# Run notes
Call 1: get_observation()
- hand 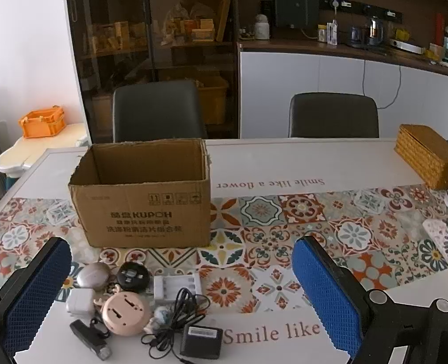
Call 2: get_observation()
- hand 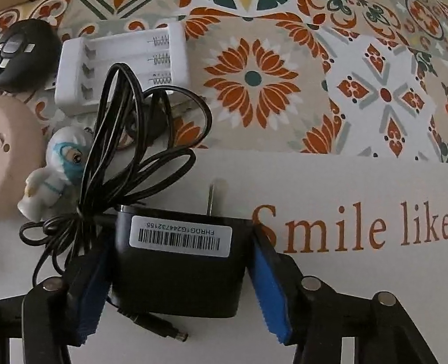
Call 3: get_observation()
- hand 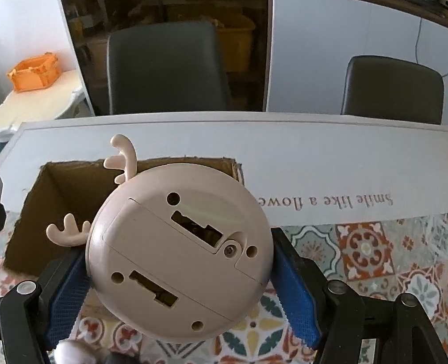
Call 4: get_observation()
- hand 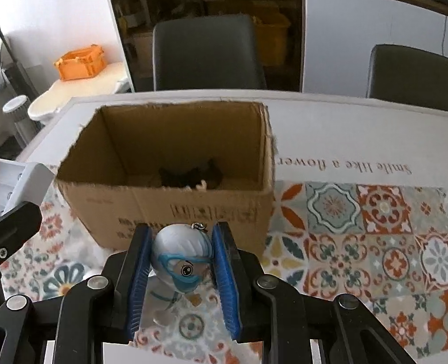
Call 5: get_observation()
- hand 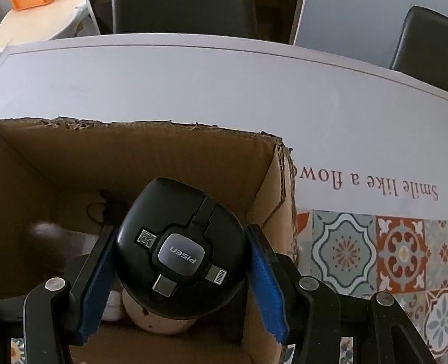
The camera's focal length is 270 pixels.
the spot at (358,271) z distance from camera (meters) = 0.280
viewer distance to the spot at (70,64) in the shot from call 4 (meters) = 1.323
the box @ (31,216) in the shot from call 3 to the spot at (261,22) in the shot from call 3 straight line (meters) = 1.059
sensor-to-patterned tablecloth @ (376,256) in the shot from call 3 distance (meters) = 0.370
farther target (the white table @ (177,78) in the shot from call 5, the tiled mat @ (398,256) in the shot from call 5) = white table
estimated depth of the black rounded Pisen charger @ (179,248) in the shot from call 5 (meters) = 0.097
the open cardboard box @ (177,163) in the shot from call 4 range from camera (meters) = 0.414
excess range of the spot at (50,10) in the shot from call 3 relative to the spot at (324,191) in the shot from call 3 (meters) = 0.606
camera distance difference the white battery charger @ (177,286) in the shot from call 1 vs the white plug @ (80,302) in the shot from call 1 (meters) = 0.066
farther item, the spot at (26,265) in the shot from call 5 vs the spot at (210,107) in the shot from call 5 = spot at (210,107) in the shot from call 5
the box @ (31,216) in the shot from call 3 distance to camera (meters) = 0.243
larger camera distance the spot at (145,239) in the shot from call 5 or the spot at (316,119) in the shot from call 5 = spot at (316,119) in the shot from call 5
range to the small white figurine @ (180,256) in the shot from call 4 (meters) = 0.101
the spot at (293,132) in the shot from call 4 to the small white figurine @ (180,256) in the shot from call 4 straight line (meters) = 0.474
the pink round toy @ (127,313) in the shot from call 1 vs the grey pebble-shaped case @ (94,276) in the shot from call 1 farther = grey pebble-shaped case
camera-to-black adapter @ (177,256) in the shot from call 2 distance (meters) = 0.095
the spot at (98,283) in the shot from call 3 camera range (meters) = 0.083
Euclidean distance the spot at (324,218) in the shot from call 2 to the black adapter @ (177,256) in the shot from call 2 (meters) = 0.078
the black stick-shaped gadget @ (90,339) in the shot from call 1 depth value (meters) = 0.295
